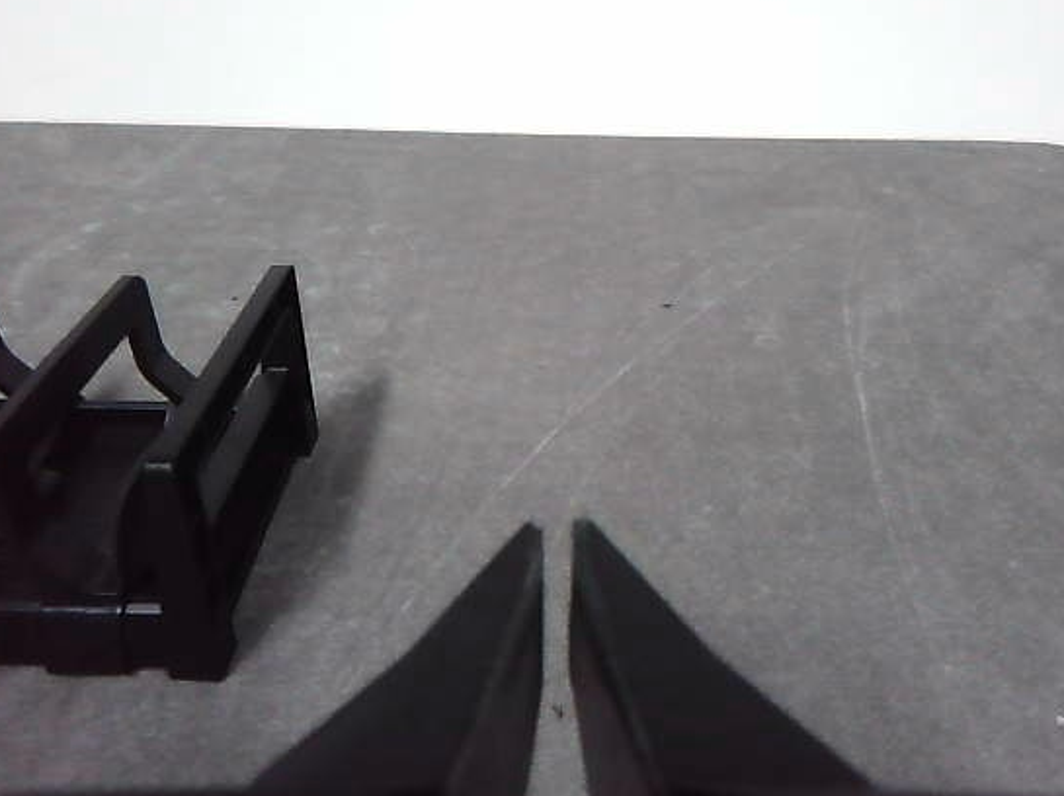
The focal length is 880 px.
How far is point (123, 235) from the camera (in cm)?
52.3
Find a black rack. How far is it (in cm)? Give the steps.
Position in the image: (90, 504)
Edge pixels: (116, 283), (116, 672)
Apparent span = 672 - 283 = 389 px
Physical span ≈ 12.7 cm
Depth = focal length × physical span / apparent span = 880 × 12.7 / 389 = 28.7 cm
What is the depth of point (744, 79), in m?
0.701
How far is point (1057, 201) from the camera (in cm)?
61.2
